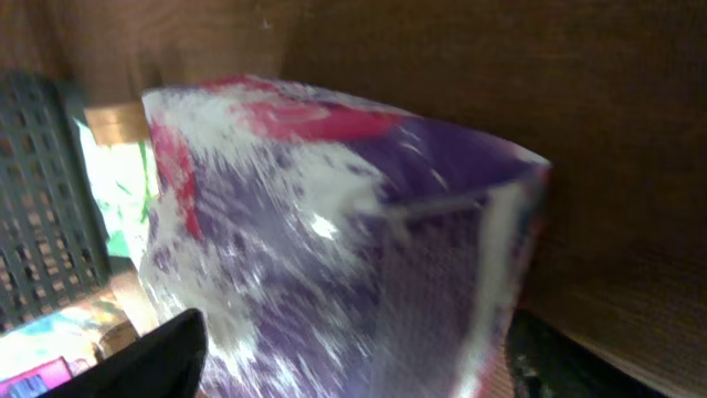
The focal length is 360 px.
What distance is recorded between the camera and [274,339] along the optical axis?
0.08m

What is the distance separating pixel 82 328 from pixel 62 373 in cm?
25.6

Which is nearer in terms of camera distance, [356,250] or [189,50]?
[356,250]

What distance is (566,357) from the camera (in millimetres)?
68

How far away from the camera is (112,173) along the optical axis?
0.26 metres

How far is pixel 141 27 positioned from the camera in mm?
282

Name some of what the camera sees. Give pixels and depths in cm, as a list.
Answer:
- pack (330,221): 6.8 cm

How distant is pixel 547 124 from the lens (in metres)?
0.09

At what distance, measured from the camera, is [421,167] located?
0.07m

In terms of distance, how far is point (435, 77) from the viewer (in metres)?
0.11

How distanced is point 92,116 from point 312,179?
0.26 metres

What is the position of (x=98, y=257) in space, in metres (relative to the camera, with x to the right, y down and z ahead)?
(-0.412, 0.097, 0.582)

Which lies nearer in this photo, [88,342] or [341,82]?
[341,82]

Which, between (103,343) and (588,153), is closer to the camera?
(588,153)

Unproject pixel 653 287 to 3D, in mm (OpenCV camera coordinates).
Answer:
(68, 20, 79)

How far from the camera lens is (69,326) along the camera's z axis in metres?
2.23
